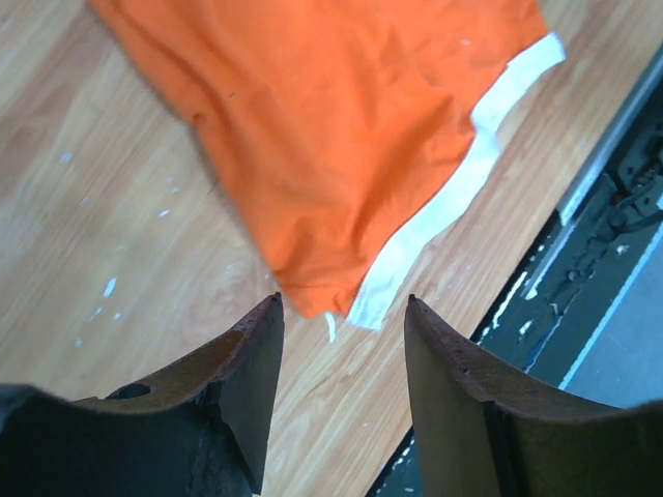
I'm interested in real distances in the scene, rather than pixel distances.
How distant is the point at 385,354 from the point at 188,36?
197mm

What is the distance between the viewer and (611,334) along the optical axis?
0.38 metres

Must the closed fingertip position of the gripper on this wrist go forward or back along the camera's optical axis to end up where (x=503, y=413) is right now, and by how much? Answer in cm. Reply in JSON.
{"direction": "back", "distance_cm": 9.1}

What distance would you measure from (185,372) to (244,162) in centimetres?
11.8

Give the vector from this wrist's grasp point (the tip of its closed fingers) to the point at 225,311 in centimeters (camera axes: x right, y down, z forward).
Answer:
(-5.5, 1.1, 6.7)

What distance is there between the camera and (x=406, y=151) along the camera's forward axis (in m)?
0.21

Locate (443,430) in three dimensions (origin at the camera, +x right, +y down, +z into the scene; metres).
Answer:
(0.023, 0.037, 0.089)

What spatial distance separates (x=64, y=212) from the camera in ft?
0.57

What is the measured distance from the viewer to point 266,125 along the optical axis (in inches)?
7.33

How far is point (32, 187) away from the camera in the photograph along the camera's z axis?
16.8 centimetres

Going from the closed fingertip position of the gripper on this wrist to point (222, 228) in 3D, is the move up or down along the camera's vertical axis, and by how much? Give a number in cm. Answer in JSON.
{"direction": "up", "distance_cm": 2.8}

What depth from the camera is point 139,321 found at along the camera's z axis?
0.20m

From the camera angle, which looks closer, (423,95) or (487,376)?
(487,376)

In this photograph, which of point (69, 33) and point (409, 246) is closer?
point (69, 33)

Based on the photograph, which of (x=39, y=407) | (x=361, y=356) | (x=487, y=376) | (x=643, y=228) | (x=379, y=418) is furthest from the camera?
(x=643, y=228)

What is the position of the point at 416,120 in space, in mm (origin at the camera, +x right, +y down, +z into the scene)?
(40, -60, 209)

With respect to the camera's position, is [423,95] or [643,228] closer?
[423,95]

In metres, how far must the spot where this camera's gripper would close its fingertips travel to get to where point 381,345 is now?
0.13

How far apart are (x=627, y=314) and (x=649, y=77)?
20.0cm

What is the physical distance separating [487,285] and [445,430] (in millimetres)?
225

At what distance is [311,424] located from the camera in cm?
26.0

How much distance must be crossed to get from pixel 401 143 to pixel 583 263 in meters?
0.21

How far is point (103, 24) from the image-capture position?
0.534ft

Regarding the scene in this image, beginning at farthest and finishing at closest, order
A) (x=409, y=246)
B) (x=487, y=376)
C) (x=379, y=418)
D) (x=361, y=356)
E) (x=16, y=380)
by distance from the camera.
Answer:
(x=379, y=418)
(x=361, y=356)
(x=409, y=246)
(x=16, y=380)
(x=487, y=376)

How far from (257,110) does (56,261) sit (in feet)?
0.33

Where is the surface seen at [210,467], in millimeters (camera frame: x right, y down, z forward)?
(-18, 33, 67)

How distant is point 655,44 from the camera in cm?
30.5
